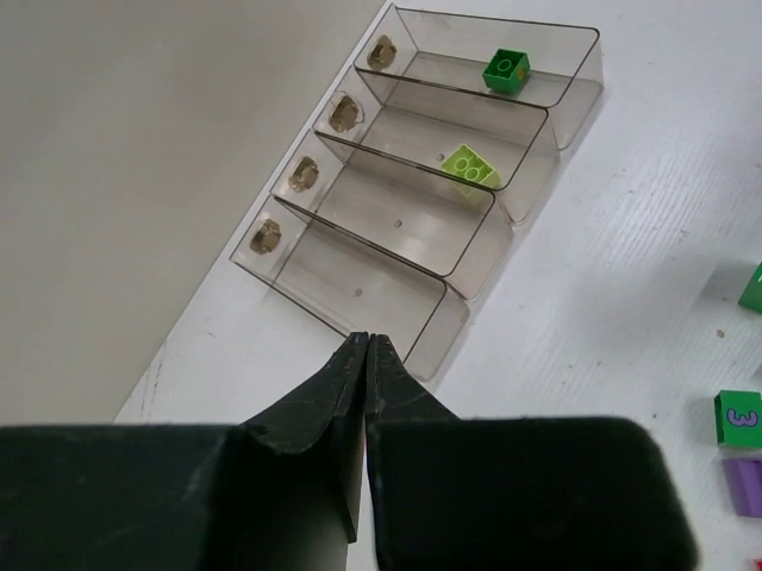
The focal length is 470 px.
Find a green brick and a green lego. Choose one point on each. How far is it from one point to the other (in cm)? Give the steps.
Green brick: at (736, 407), depth ≈ 27.0 cm
Green lego: at (506, 71), depth ≈ 44.0 cm
Offset across the image ≈ 29.2 cm
Depth offset = 44.0 - 27.0 = 17.0 cm
Total distance = sqrt(offset across the image^2 + depth offset^2) = sqrt(29.2^2 + 17.0^2) = 33.8 cm
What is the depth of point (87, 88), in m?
0.400
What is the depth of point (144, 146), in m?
0.456
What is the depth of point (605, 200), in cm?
37.7
